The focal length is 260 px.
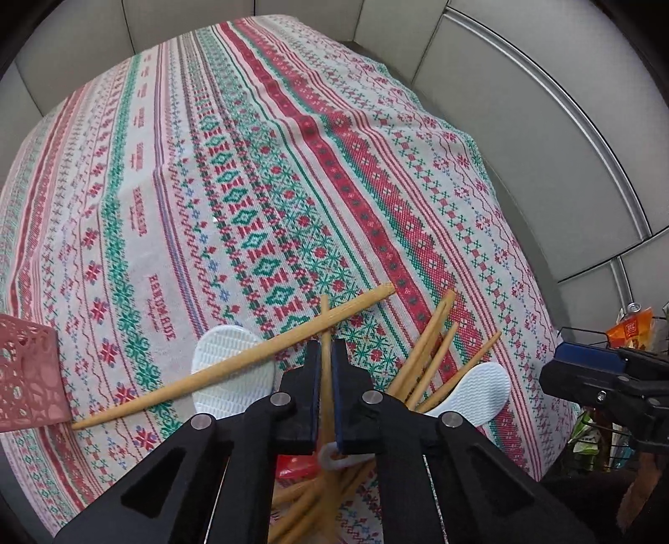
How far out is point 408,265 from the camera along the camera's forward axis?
6.16 inches

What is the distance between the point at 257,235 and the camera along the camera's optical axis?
14.6 cm

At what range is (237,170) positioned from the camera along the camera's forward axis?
15.8 centimetres

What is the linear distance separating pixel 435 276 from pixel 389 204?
0.057 m

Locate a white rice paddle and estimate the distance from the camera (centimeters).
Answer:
(234,373), 12.2 centimeters

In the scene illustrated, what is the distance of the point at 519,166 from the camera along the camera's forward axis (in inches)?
17.92

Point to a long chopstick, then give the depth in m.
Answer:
(251, 360), 0.121 m

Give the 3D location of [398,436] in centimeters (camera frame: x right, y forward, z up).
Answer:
(2.0, 6.2, -4.4)

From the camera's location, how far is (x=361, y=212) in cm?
16.0

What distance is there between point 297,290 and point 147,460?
0.366 feet

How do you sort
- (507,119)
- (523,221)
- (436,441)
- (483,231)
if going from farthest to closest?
(523,221)
(507,119)
(483,231)
(436,441)

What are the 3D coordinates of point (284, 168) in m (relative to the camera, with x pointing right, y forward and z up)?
(-0.029, 0.161, 0.077)

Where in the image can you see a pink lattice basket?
[25, 377]

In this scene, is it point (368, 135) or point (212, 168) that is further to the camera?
point (368, 135)

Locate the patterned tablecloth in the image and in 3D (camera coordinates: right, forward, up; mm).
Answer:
(209, 168), at (-82, 154, 80)

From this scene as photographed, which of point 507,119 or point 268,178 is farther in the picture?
point 507,119

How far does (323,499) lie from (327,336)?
94 millimetres

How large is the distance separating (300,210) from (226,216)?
46mm

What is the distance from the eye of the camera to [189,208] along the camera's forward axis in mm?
145

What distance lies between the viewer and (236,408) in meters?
0.117

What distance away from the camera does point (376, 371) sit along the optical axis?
0.444 feet
